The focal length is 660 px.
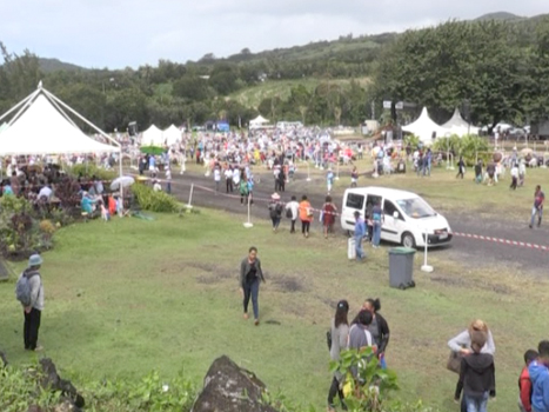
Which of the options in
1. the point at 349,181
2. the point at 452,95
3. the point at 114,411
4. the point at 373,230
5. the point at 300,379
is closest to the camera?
the point at 114,411

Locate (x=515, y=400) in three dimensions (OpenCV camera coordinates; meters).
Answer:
(3.29, 2.66, 9.03)

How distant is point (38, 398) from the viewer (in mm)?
5699

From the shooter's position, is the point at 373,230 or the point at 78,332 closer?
the point at 78,332

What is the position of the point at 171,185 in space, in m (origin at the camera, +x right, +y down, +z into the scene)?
(-5.69, -1.13, 36.21)

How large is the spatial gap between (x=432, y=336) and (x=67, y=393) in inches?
289

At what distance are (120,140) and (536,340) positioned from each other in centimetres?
5946

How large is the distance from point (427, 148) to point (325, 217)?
23.8 metres

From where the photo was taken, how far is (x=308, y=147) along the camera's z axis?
173 ft

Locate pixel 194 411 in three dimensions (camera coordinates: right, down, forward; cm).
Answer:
(-66, 168, 540)

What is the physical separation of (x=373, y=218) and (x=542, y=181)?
746 inches

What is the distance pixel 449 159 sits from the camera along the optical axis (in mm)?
44879

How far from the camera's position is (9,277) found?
16.0 m

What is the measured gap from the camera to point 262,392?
5706 mm

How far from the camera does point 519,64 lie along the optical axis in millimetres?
70838

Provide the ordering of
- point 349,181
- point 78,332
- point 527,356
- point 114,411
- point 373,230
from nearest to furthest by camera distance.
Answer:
point 114,411, point 527,356, point 78,332, point 373,230, point 349,181

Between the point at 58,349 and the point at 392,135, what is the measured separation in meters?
64.4

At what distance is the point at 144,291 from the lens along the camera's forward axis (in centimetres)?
1473

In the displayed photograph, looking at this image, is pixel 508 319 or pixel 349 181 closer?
pixel 508 319

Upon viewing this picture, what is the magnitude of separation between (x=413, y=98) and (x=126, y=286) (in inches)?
2561

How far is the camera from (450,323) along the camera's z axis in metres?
12.4

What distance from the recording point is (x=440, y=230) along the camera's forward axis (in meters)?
19.6

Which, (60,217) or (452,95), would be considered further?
(452,95)
